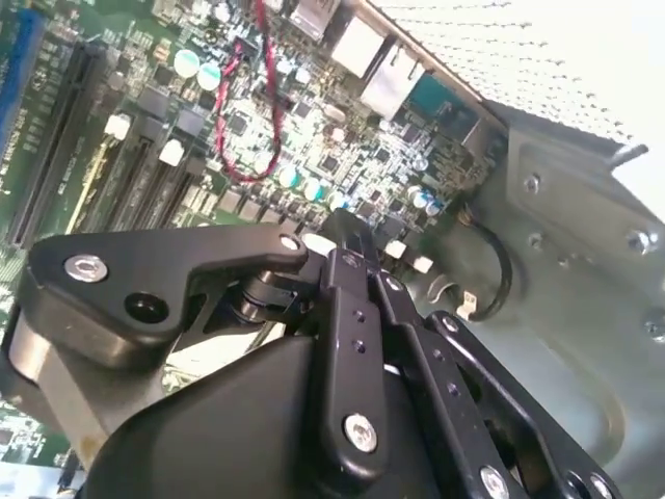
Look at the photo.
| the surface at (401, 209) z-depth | 218 mm |
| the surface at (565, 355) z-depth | 157 mm |
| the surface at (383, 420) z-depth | 68 mm |
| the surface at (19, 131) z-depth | 159 mm |
